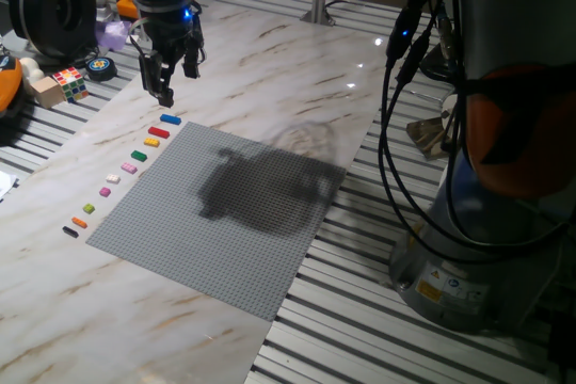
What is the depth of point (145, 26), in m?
0.727
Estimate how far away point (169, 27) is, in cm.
71.3
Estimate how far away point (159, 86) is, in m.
0.758
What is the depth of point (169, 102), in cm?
80.3
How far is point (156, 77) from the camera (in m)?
0.743
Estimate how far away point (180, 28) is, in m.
0.723
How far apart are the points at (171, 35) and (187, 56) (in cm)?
11.5
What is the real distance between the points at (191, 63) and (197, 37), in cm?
4.6
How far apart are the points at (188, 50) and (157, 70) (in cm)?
8.7
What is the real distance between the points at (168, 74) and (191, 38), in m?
0.111
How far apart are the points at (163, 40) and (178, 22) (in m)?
0.034
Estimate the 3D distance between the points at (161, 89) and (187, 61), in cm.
9.9
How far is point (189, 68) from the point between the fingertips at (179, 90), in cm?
4.5
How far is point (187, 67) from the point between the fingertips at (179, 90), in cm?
4.6
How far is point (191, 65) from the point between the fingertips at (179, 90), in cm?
4.8
